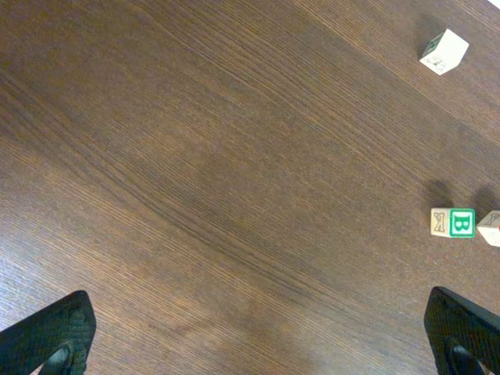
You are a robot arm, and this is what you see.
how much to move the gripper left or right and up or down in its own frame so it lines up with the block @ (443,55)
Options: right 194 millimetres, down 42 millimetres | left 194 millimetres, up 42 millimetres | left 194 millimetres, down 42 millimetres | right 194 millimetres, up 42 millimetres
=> right 194 millimetres, up 42 millimetres
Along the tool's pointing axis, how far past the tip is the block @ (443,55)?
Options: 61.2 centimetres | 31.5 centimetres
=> 31.5 centimetres
